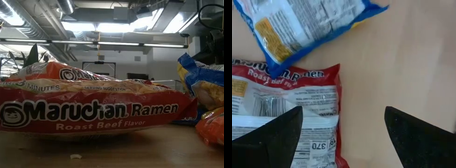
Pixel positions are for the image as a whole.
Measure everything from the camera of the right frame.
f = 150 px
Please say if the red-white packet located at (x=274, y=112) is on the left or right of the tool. left
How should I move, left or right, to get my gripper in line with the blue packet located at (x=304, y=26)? left
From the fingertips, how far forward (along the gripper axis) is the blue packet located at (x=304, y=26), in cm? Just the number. 3.0
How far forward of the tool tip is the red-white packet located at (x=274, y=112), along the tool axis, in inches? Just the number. 1.4
